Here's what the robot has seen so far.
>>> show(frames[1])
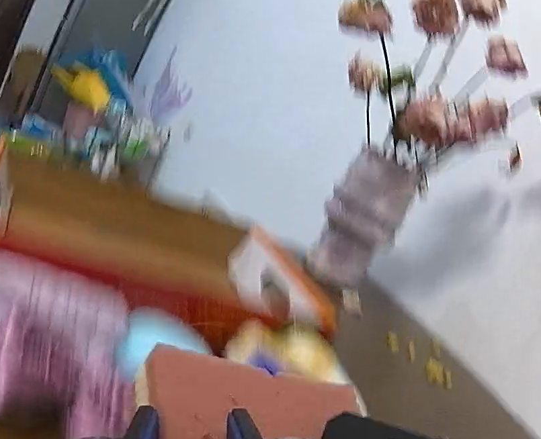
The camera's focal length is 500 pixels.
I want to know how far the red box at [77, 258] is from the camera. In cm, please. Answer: 33.1
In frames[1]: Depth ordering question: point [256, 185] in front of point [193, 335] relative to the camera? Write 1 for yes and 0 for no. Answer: 0
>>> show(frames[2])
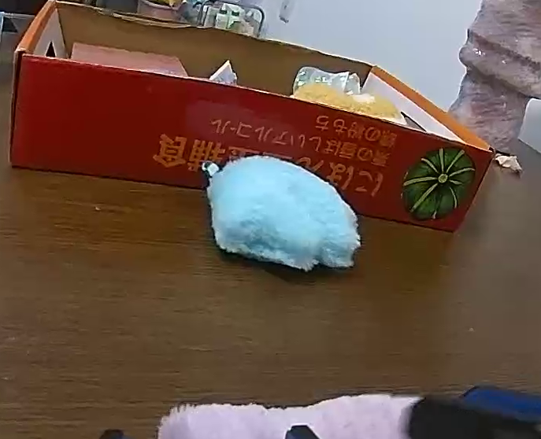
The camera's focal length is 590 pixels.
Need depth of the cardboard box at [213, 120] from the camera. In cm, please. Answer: 34.2
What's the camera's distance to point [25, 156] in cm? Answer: 32.5
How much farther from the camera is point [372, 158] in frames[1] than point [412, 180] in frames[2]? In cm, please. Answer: 42.0
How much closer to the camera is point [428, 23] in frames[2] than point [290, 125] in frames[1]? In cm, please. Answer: 23.2
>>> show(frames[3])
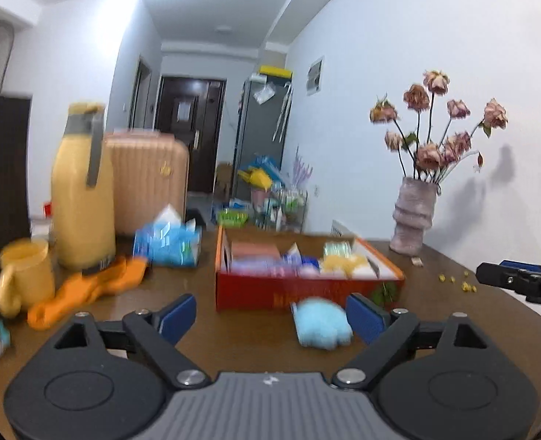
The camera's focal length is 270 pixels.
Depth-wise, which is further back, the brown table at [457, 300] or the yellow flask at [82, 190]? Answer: brown table
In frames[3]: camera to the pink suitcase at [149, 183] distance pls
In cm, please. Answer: 57.6
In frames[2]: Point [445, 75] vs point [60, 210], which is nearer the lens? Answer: point [60, 210]
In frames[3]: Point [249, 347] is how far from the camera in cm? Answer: 32.9
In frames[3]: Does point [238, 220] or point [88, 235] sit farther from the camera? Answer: point [238, 220]
